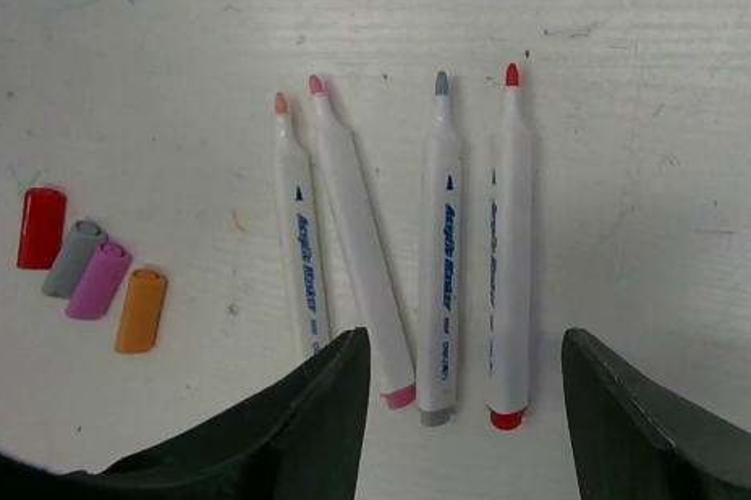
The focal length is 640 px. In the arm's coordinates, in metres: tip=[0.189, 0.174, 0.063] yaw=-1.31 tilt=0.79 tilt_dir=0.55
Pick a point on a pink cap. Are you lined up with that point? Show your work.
Pink cap: pixel (107, 267)
Going straight down, the gripper lands at: (513, 277)
Gap right in the image ≈ -0.151 m
Gap up in the image ≈ -0.003 m
Image right, in the arm's axes = (cos(yaw), sin(yaw)) = (cos(-1.31), sin(-1.31)) = (0.258, -0.966)
Image up, in the arm's axes = (-sin(yaw), cos(yaw)) = (0.966, 0.258)
Move = gap right × image right + gap up × image up = -0.151 × (0.258, -0.966) + (-0.003) × (0.966, 0.258) = (-0.042, 0.145) m
New position = tip + move = (0.189, 0.174) + (-0.042, 0.145) = (0.147, 0.319) m
Distance to move = √((-0.042)² + 0.145²) = 0.151 m
Lined up (within 0.02 m)? 0.151 ≥ 0.02, so no
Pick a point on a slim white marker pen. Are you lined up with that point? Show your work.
Slim white marker pen: pixel (337, 154)
Going straight down, the gripper lands at: (513, 277)
Gap right in the image ≈ -0.056 m
Gap up in the image ≈ 0.038 m
Image right, in the arm's axes = (cos(yaw), sin(yaw)) = (cos(-1.31), sin(-1.31)) = (0.258, -0.966)
Image up, in the arm's axes = (-sin(yaw), cos(yaw)) = (0.966, 0.258)
Move = gap right × image right + gap up × image up = -0.056 × (0.258, -0.966) + 0.038 × (0.966, 0.258) = (0.022, 0.064) m
New position = tip + move = (0.189, 0.174) + (0.022, 0.064) = (0.211, 0.238) m
Distance to move = √(0.022² + 0.064²) = 0.068 m
Lined up (within 0.02 m)? 0.068 ≥ 0.02, so no
